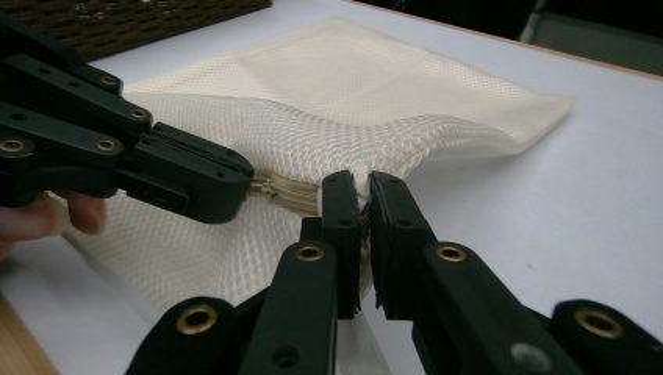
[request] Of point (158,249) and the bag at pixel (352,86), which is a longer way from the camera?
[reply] the bag at pixel (352,86)
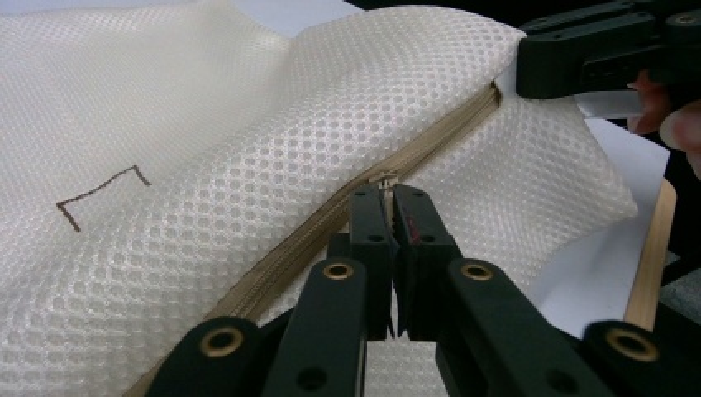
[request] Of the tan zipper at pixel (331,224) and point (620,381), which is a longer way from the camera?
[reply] the tan zipper at pixel (331,224)
